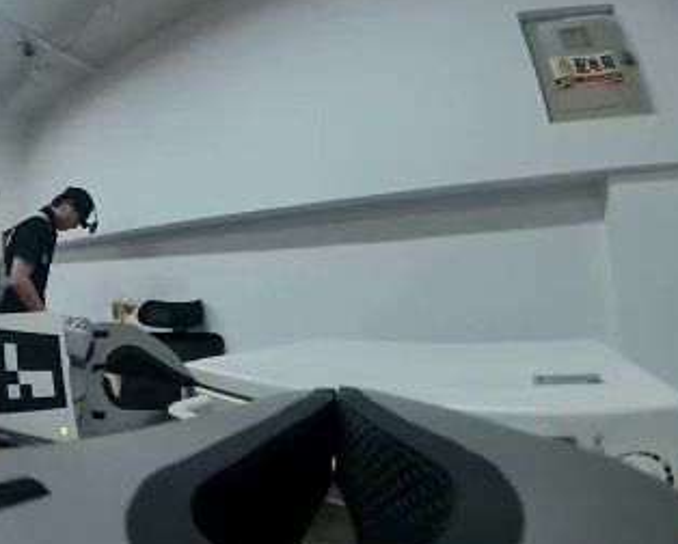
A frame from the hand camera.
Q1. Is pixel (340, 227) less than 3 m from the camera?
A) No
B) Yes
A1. B)

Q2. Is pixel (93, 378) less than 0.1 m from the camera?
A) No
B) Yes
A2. A)

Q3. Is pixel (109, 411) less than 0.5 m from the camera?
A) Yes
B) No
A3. A)

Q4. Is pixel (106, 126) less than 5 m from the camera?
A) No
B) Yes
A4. B)

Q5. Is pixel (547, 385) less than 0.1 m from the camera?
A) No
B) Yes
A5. A)

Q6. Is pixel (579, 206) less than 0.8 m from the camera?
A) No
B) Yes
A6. A)

